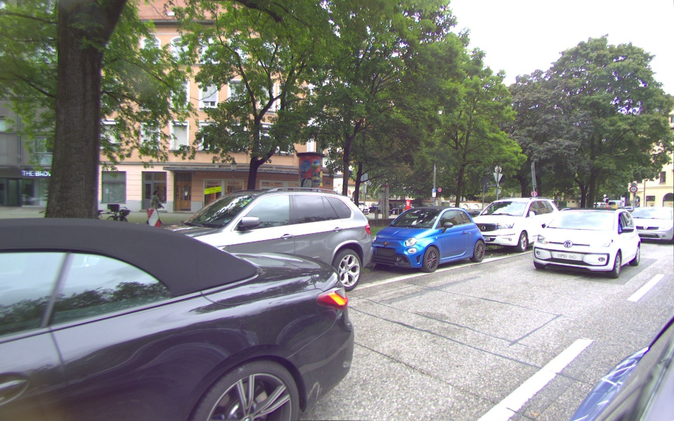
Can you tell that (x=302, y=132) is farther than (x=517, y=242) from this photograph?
Yes

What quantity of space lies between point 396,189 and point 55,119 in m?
41.8

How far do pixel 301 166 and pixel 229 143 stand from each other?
504cm

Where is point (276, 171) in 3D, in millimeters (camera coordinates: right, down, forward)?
(-4669, -2841, 29204)

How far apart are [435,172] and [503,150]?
72.8 ft

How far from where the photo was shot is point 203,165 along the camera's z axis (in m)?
29.5

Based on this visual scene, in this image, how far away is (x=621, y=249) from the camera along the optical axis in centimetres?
758

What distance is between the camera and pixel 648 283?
6.61m

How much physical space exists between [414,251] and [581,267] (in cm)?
355

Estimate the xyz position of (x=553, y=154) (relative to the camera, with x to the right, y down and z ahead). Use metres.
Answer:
(18.20, -4.10, 28.74)

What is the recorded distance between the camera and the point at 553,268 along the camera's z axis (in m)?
7.99

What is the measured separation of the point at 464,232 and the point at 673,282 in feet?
12.9

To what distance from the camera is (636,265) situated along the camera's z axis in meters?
8.72

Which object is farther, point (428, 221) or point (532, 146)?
point (532, 146)

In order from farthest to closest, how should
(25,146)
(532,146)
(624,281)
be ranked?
(532,146) → (25,146) → (624,281)

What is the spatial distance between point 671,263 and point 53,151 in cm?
1566

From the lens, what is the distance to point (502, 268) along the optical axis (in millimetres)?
8144

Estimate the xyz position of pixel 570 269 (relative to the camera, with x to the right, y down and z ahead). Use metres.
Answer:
(5.37, 1.37, 7.87)

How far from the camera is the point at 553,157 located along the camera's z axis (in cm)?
2986

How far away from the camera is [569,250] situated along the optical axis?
7.65 metres

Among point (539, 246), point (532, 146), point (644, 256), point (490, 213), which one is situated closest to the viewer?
point (539, 246)

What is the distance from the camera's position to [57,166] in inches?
322

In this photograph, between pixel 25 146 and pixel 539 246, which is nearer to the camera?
pixel 539 246
